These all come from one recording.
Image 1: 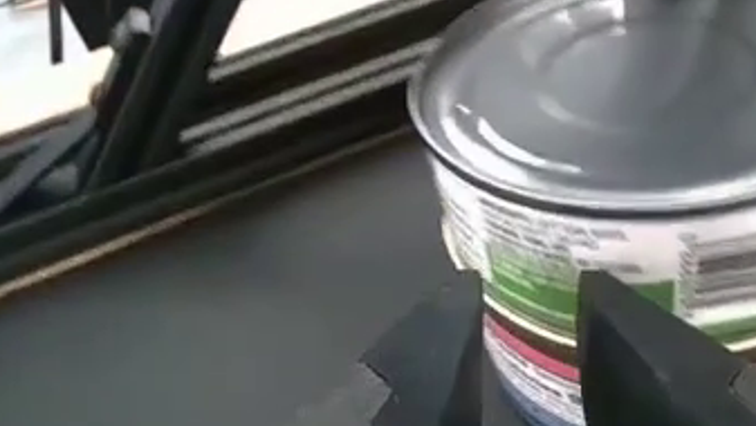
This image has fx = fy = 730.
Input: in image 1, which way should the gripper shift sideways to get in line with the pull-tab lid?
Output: Right.
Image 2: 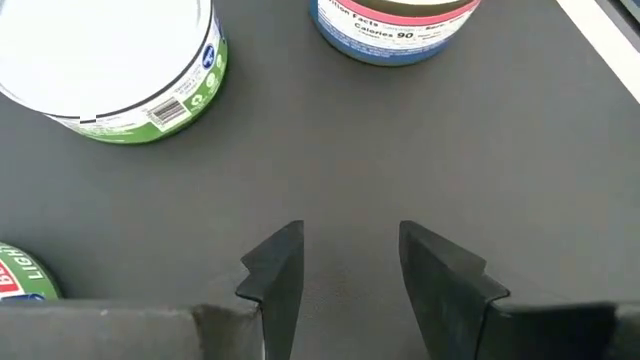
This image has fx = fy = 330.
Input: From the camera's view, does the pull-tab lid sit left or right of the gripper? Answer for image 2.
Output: Left.
